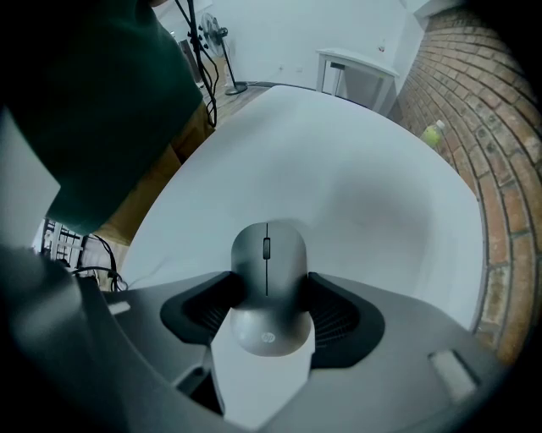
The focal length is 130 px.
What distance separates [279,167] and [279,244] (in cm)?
8.9

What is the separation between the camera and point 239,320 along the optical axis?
7.7cm

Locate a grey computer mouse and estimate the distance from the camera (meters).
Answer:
(267, 254), 0.090 meters

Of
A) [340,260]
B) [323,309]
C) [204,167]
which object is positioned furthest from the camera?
[204,167]

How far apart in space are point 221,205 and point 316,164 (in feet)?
0.379

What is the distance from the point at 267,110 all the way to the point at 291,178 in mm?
144

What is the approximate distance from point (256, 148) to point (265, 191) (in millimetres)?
65

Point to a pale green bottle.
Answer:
[432, 133]

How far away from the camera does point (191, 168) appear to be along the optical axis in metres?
0.155

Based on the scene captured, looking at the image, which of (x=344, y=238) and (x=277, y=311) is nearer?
(x=277, y=311)

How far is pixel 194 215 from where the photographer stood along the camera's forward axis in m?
0.132

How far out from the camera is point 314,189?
0.128 meters

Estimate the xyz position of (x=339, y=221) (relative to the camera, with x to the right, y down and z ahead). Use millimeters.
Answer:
(67, 8, 115)

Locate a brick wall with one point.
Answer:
(508, 168)

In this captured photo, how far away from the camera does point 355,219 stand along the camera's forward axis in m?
0.114

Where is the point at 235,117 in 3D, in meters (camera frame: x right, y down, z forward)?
(-0.057, -0.159, 0.182)

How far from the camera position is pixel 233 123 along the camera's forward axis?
176mm

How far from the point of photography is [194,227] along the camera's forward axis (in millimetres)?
128

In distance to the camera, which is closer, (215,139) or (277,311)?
(277,311)

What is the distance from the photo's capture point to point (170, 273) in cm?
11.6
